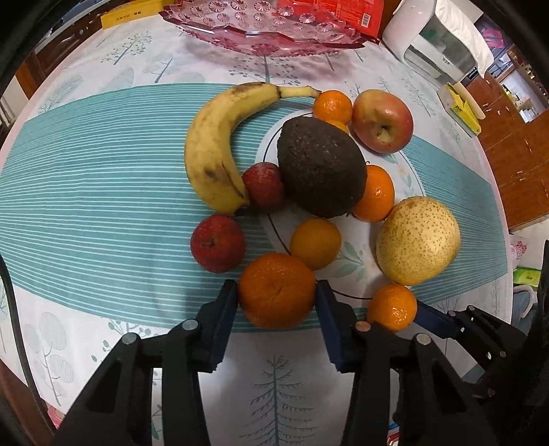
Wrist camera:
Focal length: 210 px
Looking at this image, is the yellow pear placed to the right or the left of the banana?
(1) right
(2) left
(1)

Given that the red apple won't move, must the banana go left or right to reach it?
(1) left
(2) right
(2)

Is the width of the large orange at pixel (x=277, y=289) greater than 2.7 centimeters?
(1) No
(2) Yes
(2)

